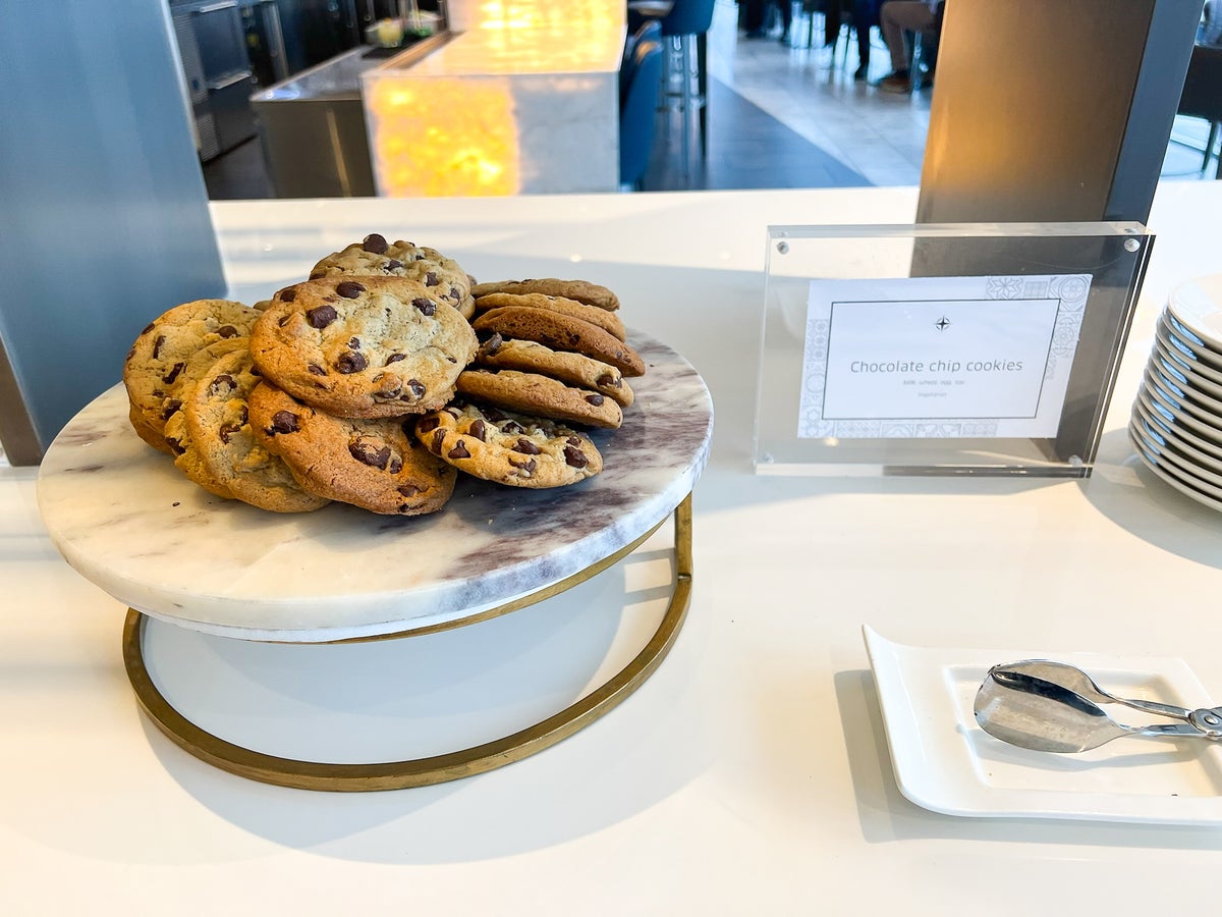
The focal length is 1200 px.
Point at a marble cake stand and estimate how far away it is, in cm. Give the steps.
Location: (371, 562)
Opposite edges: (87, 577), (688, 538)
Span in pixels = √((688 − 87)² + (577 − 538)²) = 602 px
True span ≈ 23.6 cm
Distance from the camera = focal length × true span ÷ span in pixels = 1200 × 23.6 ÷ 602 = 47.0 cm
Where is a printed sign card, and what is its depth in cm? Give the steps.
Location: (939, 355)
Opposite edges: (801, 369), (1075, 342)
Span in pixels = √((1075 − 801)² + (369 − 342)²) = 275 px
True span ≈ 14.4 cm
Distance from the camera = focal length × true span ÷ span in pixels = 1200 × 14.4 ÷ 275 = 62.8 cm
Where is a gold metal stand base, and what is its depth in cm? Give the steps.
Location: (432, 763)
Opposite edges: (191, 753), (671, 646)
Span in pixels = √((671 − 191)² + (753 − 646)²) = 492 px
True span ≈ 20.5 cm
Distance from the camera = focal length × true span ÷ span in pixels = 1200 × 20.5 ÷ 492 = 50.0 cm
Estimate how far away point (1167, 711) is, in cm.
49.2
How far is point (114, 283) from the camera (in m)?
0.716
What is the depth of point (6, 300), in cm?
62.6
